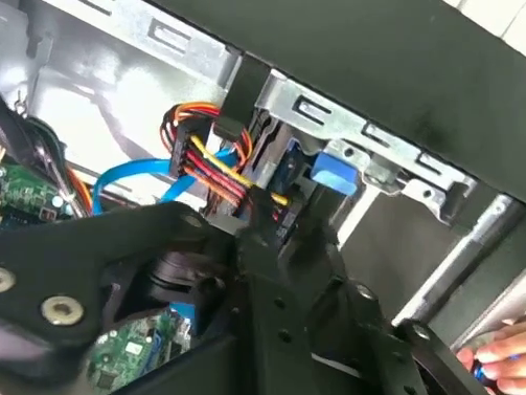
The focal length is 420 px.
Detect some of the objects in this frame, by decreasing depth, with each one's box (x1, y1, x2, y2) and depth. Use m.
- green circuit board: [88, 310, 184, 395], 0.392 m
- multicolored power cable: [160, 102, 289, 207], 0.159 m
- blue plastic latch: [311, 153, 358, 196], 0.148 m

